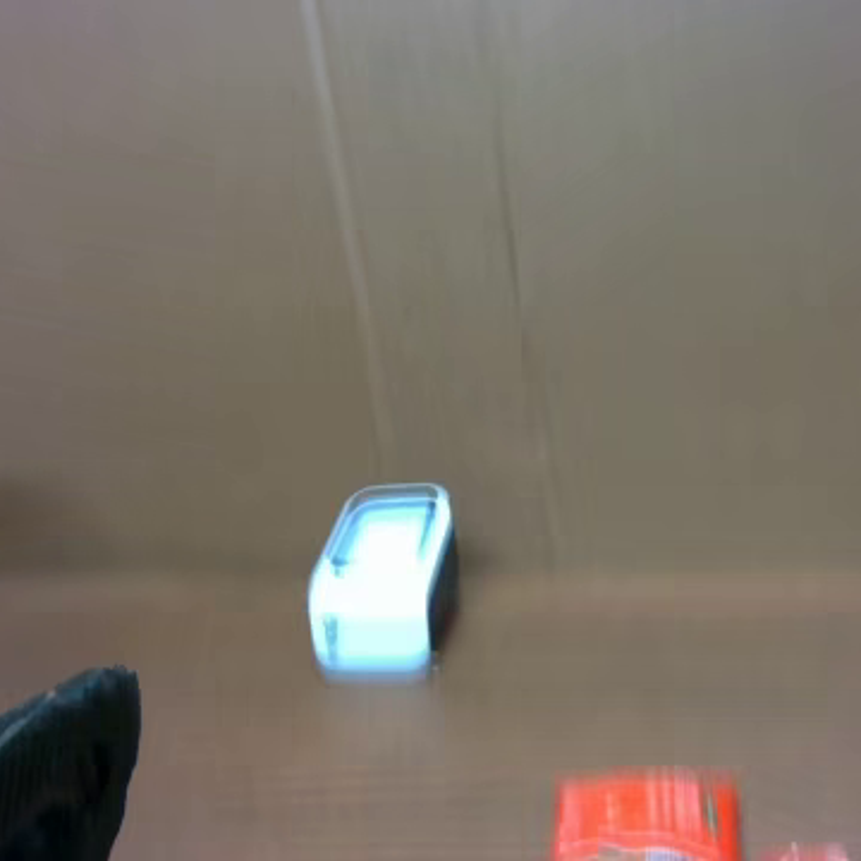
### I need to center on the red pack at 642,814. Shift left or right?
The red pack at 642,814? right.

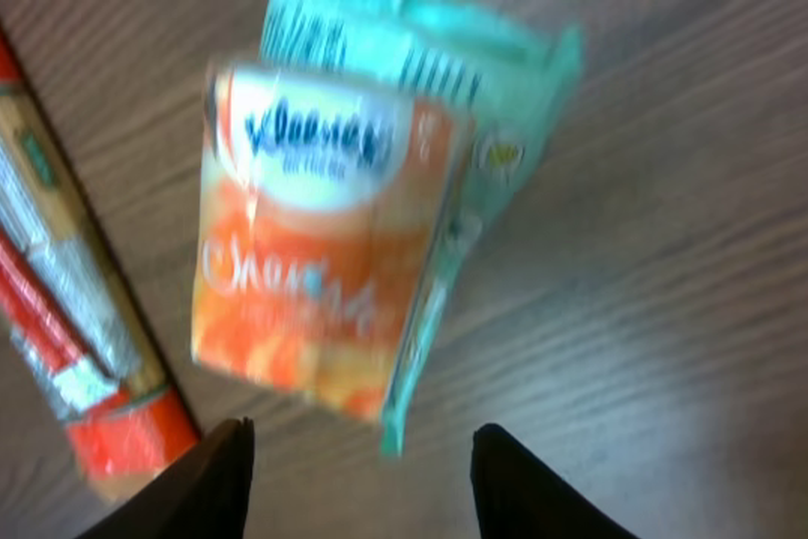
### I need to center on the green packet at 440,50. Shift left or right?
The green packet at 440,50? right.

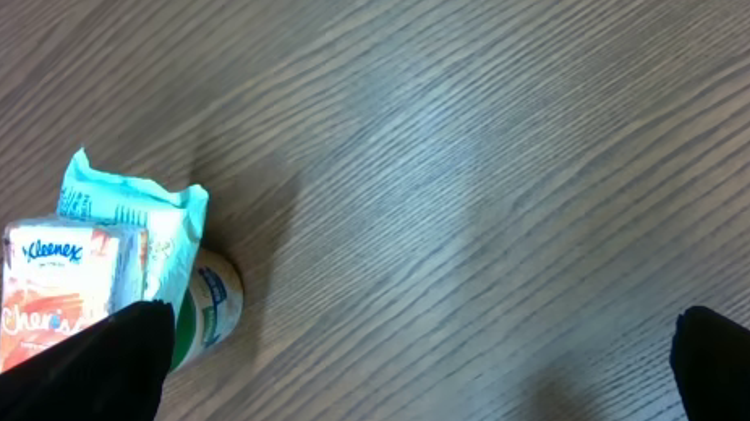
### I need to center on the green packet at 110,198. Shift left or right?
The green packet at 110,198? left.

